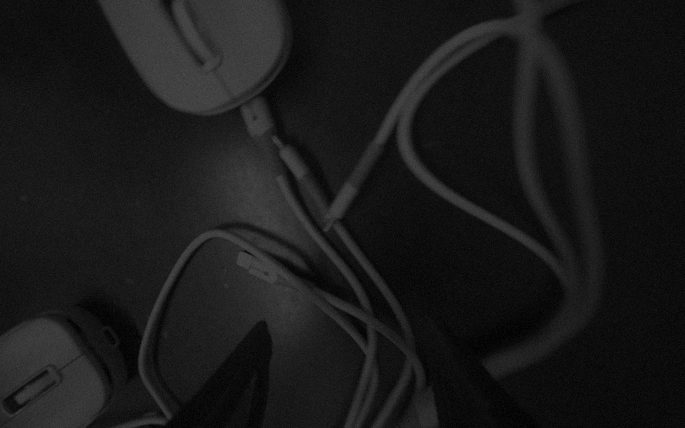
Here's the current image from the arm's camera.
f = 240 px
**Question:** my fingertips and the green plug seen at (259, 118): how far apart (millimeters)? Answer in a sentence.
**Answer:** The green plug seen at (259, 118) sits 90 mm from the gripper's fingertips.

